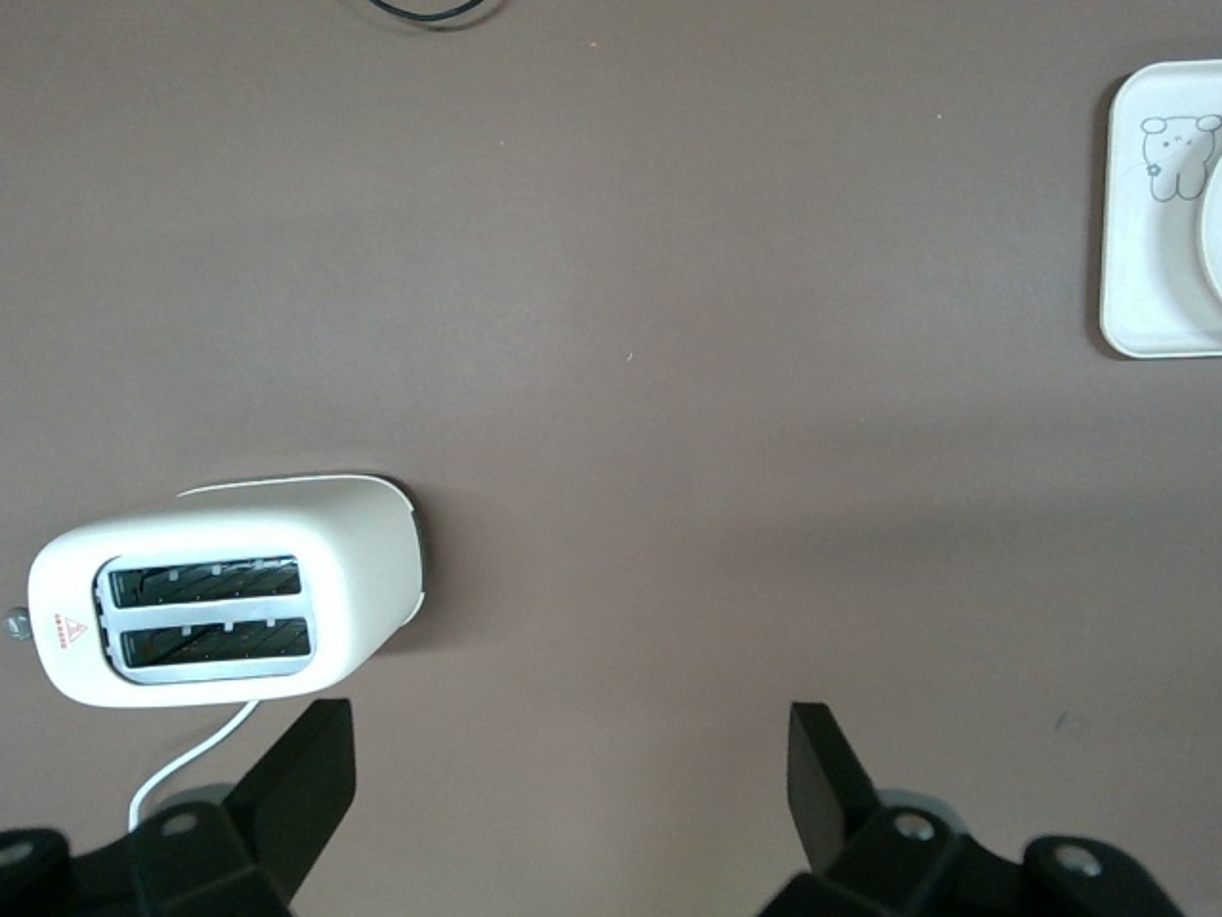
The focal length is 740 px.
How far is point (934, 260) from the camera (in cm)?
59.0
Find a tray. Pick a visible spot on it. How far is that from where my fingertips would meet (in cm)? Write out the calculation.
Where the fingertips would meet: at (570, 746), depth ≈ 16.4 cm
Tray: at (1148, 285), depth ≈ 58.1 cm
Ahead = object depth - fingertip depth = 58.1 - 16.4 = 41.7 cm
Right of the fingertips ≈ 43.1 cm
Down from the fingertips ≈ -20.6 cm
Total distance = sqrt(ahead^2 + right^2 + down^2) = sqrt(41.7^2 + 43.1^2 + (-20.6)^2) = 63.4 cm
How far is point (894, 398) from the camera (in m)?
0.60
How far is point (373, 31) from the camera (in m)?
0.59
